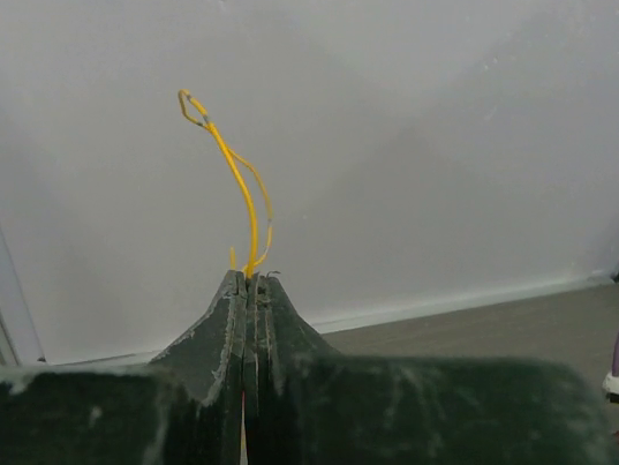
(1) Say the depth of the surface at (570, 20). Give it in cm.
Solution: Depth: 72.2 cm.
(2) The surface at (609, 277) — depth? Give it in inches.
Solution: Somewhere near 43.4 in.
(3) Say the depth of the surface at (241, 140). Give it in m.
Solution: Somewhere near 0.681 m.
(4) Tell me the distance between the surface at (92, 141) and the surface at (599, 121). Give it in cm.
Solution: Roughly 79.0 cm in a straight line.
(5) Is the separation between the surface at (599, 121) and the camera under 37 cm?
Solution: no
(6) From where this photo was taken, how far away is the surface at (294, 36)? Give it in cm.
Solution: Roughly 62.0 cm from the viewpoint.
